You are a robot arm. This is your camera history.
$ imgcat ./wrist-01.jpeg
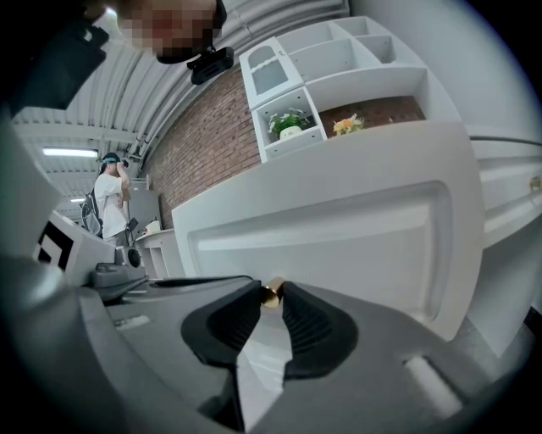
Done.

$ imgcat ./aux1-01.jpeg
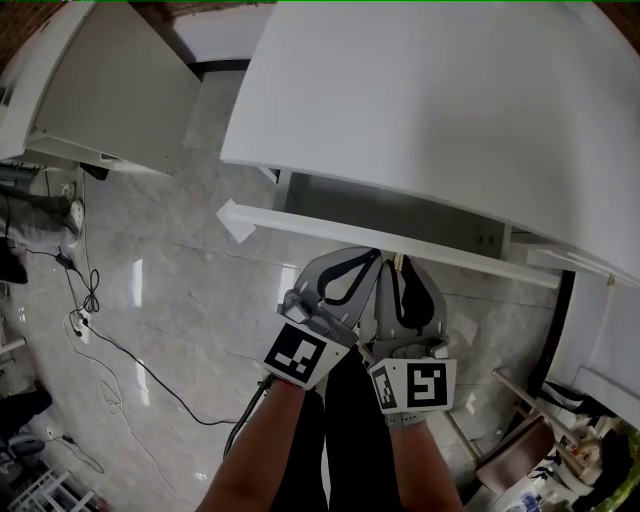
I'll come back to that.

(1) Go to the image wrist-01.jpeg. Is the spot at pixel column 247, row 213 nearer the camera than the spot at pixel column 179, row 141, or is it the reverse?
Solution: the spot at pixel column 247, row 213
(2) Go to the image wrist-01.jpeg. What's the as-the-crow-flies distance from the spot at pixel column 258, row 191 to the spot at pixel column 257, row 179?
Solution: 10 millimeters
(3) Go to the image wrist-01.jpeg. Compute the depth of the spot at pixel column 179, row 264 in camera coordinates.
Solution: 649 millimeters
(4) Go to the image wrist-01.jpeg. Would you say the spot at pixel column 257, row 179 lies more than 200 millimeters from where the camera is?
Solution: no
